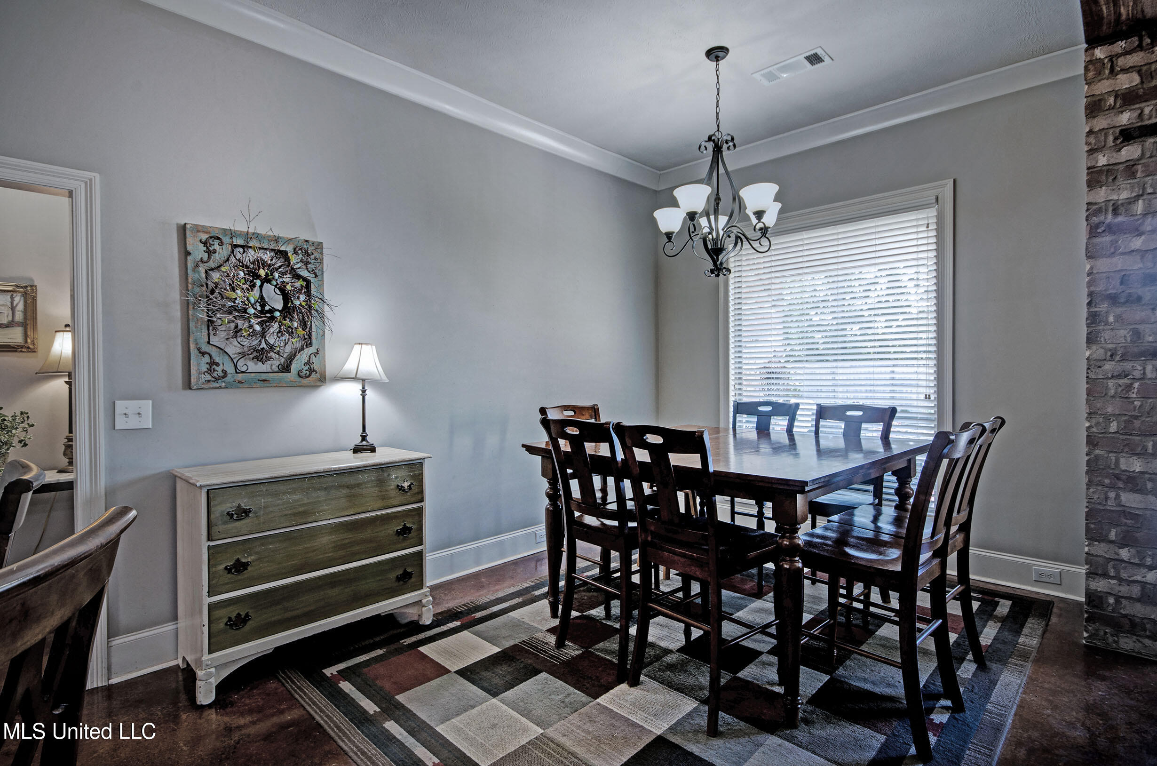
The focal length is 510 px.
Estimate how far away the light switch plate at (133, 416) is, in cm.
229.4
